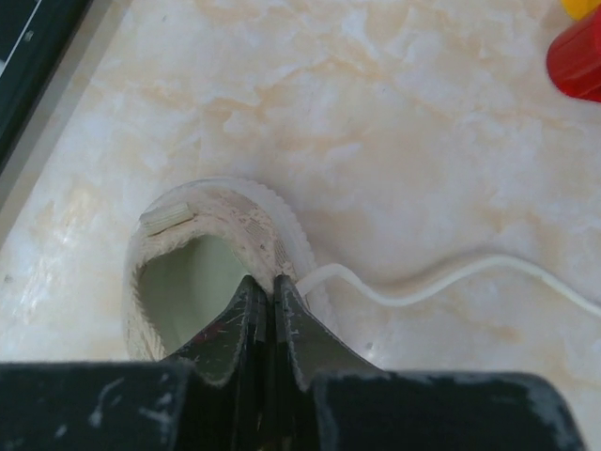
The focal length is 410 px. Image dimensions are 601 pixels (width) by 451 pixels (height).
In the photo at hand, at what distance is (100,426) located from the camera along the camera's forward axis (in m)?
0.030

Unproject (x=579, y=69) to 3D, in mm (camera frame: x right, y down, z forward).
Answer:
(132, -73, 196)

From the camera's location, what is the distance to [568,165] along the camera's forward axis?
21.2 centimetres

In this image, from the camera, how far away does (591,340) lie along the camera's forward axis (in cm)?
20.9

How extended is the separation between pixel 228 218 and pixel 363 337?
0.352 ft

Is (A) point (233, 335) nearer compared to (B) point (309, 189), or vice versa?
(A) point (233, 335)

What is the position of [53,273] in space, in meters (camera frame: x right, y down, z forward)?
(-0.127, 0.025, 0.201)

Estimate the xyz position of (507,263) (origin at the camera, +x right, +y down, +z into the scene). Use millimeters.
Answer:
(104, 19, 209)

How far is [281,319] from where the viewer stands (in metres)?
0.099

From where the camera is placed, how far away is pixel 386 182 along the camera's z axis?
0.683 ft

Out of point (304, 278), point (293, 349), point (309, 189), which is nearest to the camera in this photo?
point (293, 349)

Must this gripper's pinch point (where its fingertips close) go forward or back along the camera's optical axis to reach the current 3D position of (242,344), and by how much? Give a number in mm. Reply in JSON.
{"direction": "back", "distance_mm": 65}

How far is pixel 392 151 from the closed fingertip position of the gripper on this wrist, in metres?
0.102

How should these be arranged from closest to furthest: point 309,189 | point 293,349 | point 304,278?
1. point 293,349
2. point 304,278
3. point 309,189

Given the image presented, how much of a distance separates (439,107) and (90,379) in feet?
0.696

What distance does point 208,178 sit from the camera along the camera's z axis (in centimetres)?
20.5

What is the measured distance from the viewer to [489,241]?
0.209 meters

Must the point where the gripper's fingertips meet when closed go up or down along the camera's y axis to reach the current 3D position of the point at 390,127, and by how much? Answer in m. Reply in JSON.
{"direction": "up", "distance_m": 0.071}

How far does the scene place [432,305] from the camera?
207 millimetres

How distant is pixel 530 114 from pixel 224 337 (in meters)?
0.200

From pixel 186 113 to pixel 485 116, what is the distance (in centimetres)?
15.3

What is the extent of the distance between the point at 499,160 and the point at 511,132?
1.5 centimetres

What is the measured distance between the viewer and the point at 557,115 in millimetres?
213

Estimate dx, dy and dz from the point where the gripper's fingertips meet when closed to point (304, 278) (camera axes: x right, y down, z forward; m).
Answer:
(0.013, 0.002, 0.028)

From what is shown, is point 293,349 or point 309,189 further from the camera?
point 309,189

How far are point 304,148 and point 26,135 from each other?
0.474 ft

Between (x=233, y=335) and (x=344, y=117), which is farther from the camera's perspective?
(x=344, y=117)
